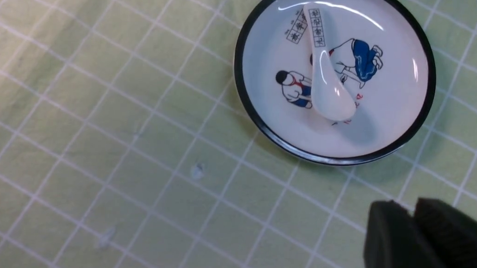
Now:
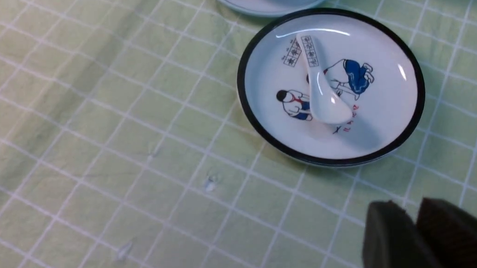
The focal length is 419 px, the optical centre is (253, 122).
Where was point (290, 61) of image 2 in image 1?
[294, 36]
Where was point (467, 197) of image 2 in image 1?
[460, 202]
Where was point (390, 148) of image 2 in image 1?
[391, 148]
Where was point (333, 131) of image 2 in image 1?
[333, 122]
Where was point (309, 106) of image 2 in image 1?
[310, 91]
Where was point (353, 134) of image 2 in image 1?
[353, 128]
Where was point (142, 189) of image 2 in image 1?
[127, 171]
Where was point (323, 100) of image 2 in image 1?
[326, 91]
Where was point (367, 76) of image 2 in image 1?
[375, 60]
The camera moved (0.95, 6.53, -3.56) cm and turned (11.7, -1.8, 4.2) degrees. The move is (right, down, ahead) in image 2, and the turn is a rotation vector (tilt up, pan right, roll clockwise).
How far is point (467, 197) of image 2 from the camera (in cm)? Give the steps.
Same point in image 1: (460, 202)
Lens distortion: small
Without the rotation = (460, 202) rotated by (-11.7, 1.8, -4.2) degrees = (499, 280)
Shift in y = 280 − 197 = 83 px
Pixels from centre = 280 − 122 = 158 px
Depth = (focal length × move down − pixels from centre × move ahead) ÷ shift = (419 × 6.53 − 158 × (-3.56)) ÷ 83 = (2736.07 − (-562.48)) ÷ 83 = 3298.55 ÷ 83 = 39.7 cm
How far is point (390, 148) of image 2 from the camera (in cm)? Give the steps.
Same point in image 1: (391, 148)
Lens distortion: small
Without the rotation = (391, 148) rotated by (-11.7, 1.8, -4.2) degrees = (415, 226)
Shift in y = 226 − 148 = 78 px
Pixels from centre = 226 − 122 = 104 px
Depth = (focal length × move down − pixels from centre × move ahead) ÷ shift = (419 × 6.53 − 104 × (-3.56)) ÷ 78 = (2736.07 − (-370.24)) ÷ 78 = 3106.31 ÷ 78 = 39.8 cm
